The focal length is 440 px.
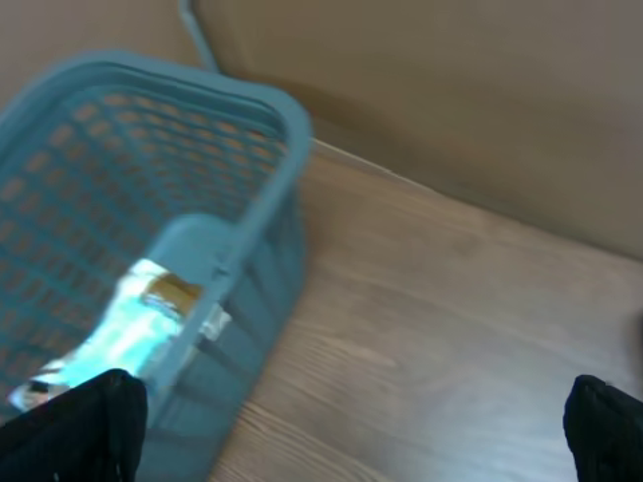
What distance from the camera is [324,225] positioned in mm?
654

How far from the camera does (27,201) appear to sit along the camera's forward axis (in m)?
0.459

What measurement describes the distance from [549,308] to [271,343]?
356mm

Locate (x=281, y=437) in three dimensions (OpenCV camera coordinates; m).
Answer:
(-0.046, 0.231, 0.515)

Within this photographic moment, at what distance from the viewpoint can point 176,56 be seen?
729 mm

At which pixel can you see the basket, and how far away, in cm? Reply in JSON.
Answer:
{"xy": [188, 82], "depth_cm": 41.3}

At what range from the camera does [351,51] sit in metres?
0.553

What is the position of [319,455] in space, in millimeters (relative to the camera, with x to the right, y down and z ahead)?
(-2, 247, 499)

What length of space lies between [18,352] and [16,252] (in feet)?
0.390

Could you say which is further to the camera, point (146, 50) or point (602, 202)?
point (146, 50)

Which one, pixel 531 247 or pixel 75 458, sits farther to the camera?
pixel 531 247

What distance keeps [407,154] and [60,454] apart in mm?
619

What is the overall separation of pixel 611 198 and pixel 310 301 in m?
0.401

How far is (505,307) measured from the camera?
0.551 m

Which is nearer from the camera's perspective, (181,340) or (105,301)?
(181,340)

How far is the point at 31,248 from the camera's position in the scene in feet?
1.566

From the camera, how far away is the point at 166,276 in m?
0.596

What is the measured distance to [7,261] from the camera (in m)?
0.460
